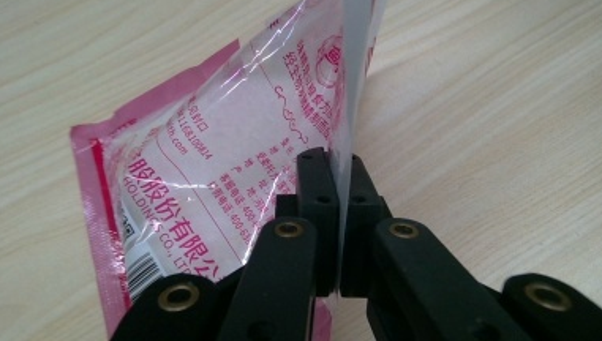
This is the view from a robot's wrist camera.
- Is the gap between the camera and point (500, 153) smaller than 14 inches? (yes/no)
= Yes.
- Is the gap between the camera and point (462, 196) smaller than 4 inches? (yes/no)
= No.
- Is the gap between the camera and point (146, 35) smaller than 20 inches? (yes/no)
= Yes.
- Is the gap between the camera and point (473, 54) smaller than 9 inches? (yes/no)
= Yes.
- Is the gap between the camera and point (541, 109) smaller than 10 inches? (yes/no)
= Yes.
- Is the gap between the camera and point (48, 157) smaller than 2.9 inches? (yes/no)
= No.
